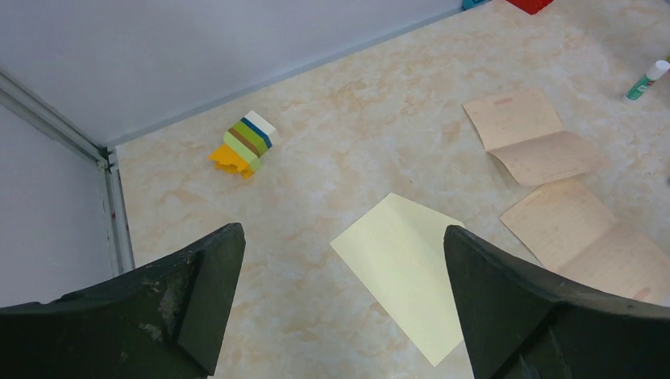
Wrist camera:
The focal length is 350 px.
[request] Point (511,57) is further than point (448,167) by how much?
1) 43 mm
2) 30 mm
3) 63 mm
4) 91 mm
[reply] 4
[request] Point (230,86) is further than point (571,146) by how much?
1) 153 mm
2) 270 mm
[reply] 1
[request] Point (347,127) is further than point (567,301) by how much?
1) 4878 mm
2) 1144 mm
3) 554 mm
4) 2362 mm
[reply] 3
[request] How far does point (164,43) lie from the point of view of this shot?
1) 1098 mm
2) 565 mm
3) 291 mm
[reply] 2
